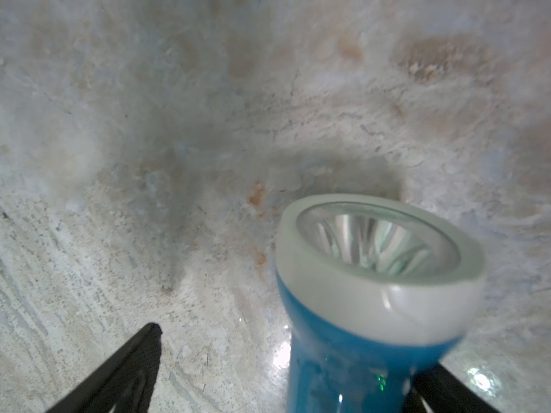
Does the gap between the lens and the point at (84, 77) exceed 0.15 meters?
no
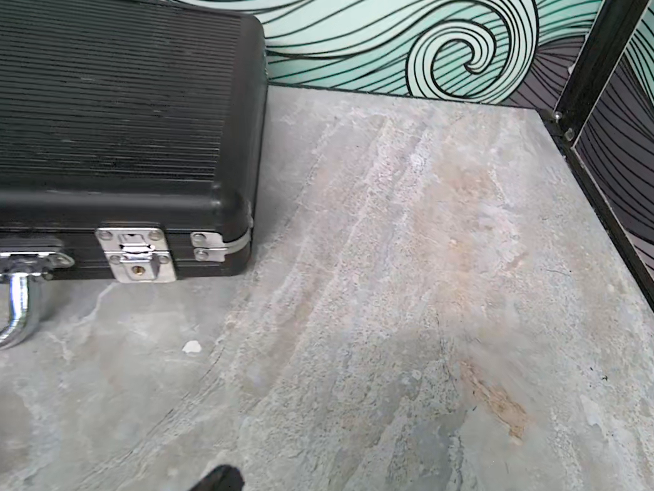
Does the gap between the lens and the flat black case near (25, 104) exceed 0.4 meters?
no
